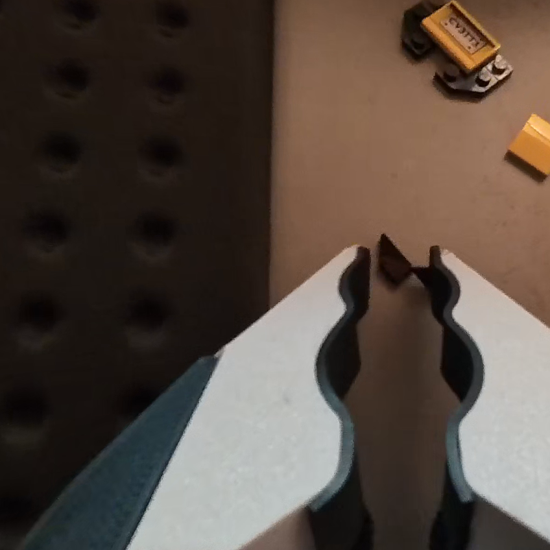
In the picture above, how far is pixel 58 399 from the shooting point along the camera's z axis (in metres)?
0.13

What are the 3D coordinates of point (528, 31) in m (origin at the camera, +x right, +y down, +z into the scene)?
(0.094, -0.089, 0.180)

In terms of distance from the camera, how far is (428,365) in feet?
0.47

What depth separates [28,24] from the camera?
0.541 feet

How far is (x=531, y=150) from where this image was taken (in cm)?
16.0

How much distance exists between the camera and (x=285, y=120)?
174 mm

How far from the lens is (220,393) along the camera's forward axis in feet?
0.30

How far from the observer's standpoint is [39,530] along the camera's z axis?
7.4cm

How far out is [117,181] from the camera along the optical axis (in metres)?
0.15

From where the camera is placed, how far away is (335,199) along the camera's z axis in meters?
0.16
